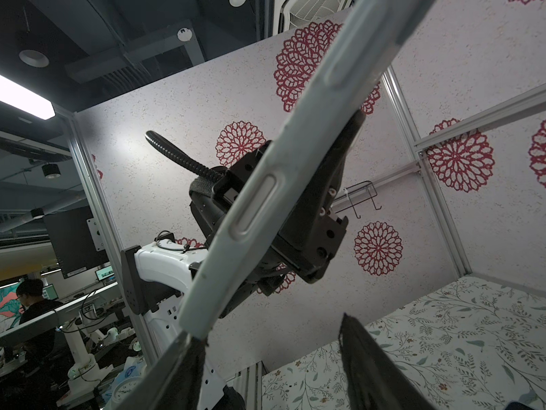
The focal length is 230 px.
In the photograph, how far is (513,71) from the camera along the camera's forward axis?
0.465 m

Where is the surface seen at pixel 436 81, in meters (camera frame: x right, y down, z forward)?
(0.464, -0.327, 0.635)

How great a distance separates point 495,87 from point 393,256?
0.506 metres

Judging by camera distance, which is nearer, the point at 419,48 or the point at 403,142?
the point at 419,48

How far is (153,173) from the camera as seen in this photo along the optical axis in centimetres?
74.5

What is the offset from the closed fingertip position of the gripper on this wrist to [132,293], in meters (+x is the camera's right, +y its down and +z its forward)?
(-0.254, 0.101, 0.324)

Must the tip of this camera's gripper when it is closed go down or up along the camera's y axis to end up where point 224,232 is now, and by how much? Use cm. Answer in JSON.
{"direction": "up", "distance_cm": 4.1}

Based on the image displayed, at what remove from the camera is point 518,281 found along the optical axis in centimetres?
62.0

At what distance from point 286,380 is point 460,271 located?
65.7cm

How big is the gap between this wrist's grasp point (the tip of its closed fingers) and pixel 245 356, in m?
0.777

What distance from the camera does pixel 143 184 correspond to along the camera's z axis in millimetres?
743

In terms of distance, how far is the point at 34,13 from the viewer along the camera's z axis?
1784 mm

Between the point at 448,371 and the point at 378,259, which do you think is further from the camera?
the point at 378,259

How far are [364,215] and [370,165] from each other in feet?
0.536

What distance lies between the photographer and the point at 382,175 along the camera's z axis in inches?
30.43

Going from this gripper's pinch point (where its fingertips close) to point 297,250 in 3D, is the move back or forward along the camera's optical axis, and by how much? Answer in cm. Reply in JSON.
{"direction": "forward", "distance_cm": 5.7}

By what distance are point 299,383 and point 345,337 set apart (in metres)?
0.630

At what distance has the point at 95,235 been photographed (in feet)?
2.701

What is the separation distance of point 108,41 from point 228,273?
10.137ft

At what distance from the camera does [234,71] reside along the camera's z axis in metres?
0.768

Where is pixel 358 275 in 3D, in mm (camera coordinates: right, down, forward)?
(290, 222, 774)

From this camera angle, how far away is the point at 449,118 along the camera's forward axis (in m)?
0.640

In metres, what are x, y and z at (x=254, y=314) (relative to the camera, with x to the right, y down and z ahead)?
(-0.060, 0.332, 0.754)

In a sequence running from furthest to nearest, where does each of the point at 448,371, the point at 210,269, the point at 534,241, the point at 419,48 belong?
1. the point at 419,48
2. the point at 534,241
3. the point at 448,371
4. the point at 210,269

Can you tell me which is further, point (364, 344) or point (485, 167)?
point (485, 167)

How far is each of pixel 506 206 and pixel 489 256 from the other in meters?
0.174

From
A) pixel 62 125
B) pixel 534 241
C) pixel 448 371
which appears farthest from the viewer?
pixel 62 125
